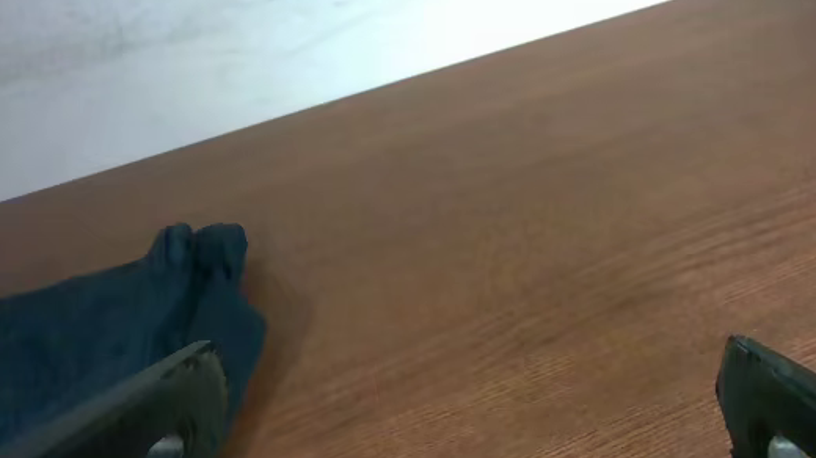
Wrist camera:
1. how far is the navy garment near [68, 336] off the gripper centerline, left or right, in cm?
26.3 left
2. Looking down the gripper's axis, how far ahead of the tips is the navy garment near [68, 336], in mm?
178
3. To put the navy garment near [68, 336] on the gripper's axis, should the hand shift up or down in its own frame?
down
